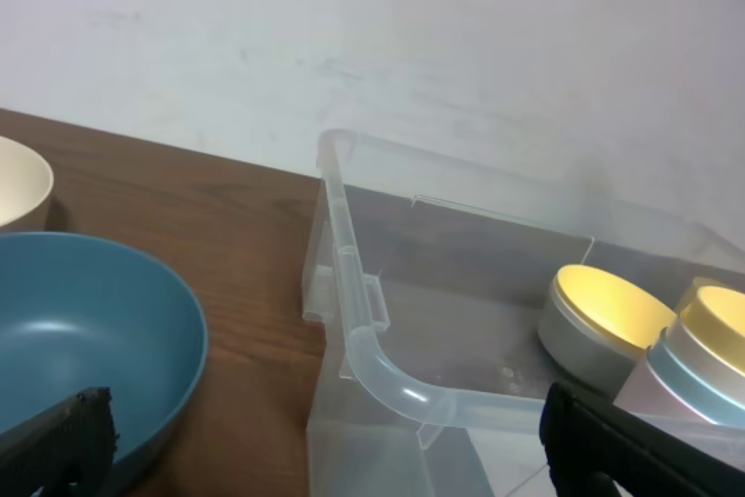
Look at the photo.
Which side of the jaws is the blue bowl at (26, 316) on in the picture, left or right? Left
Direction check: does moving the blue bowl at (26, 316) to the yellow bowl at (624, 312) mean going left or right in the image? Right
